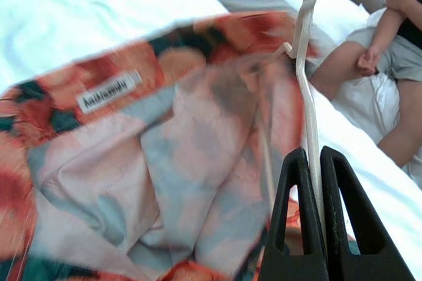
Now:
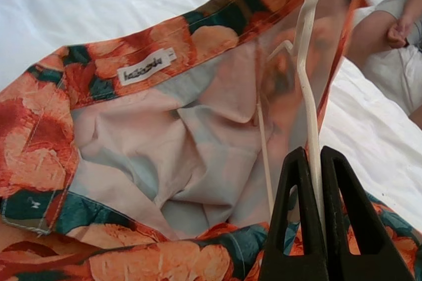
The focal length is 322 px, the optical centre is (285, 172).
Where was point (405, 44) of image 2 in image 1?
[375, 72]
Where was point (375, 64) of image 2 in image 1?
[348, 90]
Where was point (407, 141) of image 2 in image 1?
[373, 168]
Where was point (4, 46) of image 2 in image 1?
out of view
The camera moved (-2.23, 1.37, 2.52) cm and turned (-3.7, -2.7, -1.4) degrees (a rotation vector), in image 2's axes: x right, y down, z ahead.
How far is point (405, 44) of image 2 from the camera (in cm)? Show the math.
In image 1: (375, 72)
Lens distortion: small
Without the rotation = (375, 72) rotated by (3.7, 2.7, 1.4) degrees = (397, 50)
Parallax in x = 397 − 405 = -8 px, too small to triangulate
Depth by eye ≈ 115.6 cm
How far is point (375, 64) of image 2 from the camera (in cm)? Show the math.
In image 1: (348, 90)
Lens distortion: small
Without the rotation = (348, 90) rotated by (3.7, 2.7, 1.4) degrees = (368, 68)
Parallax in x = 368 − 375 = -7 px, too small to triangulate
Depth by eye ≈ 116.8 cm
